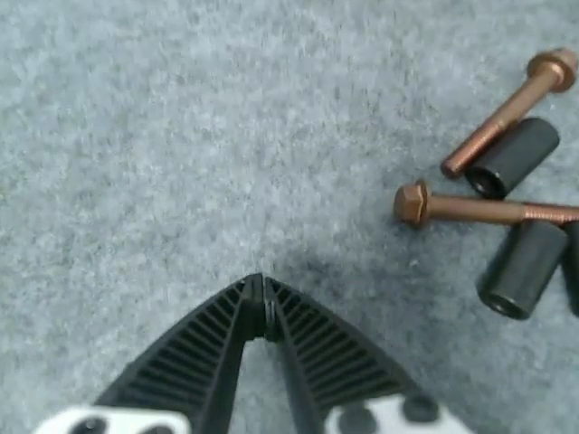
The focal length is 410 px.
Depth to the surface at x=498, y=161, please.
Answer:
Approx. 156 millimetres
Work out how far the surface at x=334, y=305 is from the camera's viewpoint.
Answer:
Approx. 157 millimetres
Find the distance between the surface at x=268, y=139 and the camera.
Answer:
Approx. 182 millimetres
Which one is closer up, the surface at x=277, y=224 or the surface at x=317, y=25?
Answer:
The surface at x=277, y=224
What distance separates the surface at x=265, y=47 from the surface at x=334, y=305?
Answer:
Approx. 127 millimetres
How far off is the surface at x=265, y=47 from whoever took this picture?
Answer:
Approx. 199 millimetres
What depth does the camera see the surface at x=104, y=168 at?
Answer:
Approx. 180 millimetres
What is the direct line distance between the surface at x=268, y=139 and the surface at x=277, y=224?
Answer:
Approx. 40 millimetres
